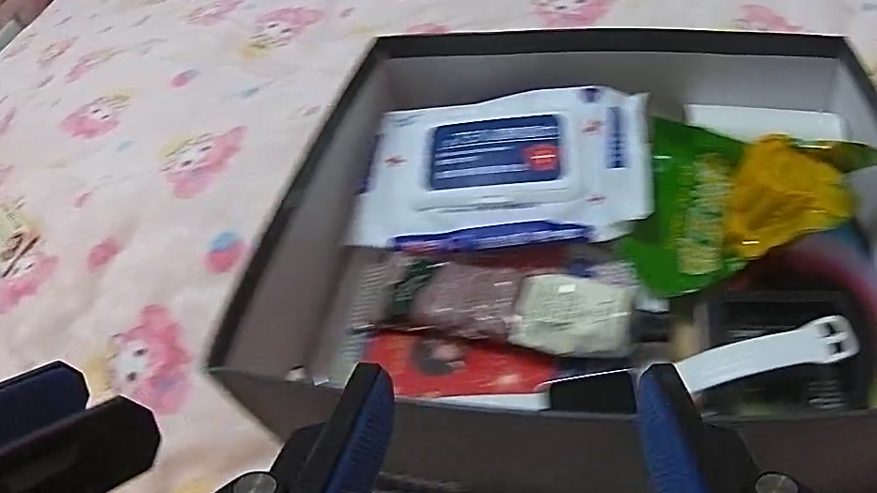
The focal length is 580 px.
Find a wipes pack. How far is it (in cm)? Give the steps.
Position in the image: (545, 165)
Edges: (366, 181), (649, 158)
Apparent span = √((649 − 366)² + (181 − 158)²) = 284 px
Actual span ≈ 15.7 cm
Depth = focal length × actual span ÷ apparent span = 580 × 15.7 ÷ 284 = 32.1 cm
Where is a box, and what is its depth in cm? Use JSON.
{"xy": [519, 458], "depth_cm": 19.7}
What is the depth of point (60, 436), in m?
0.089
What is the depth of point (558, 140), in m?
0.308
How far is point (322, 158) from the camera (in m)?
0.289
